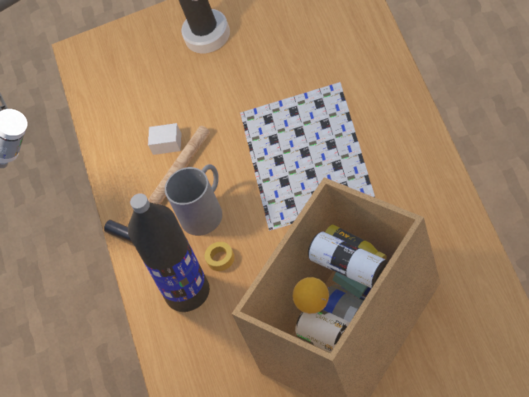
* **range to the bottle at <167, 255> (feet):** 8.6
* **lens-to-pixel <297, 207> distance (feet):** 9.3
* **lens-to-pixel <272, 327> distance (feet):** 8.1
* **camera range to pixel <144, 2> (feet):** 14.0
* **the jar at <321, 329> depth (feet):** 8.4
* **proximity winner pixel <98, 308> vs the block at <164, 139>:** block at <164, 139>
* **farther object (pixel <490, 240> | pixel <143, 69>):** pixel <143, 69>
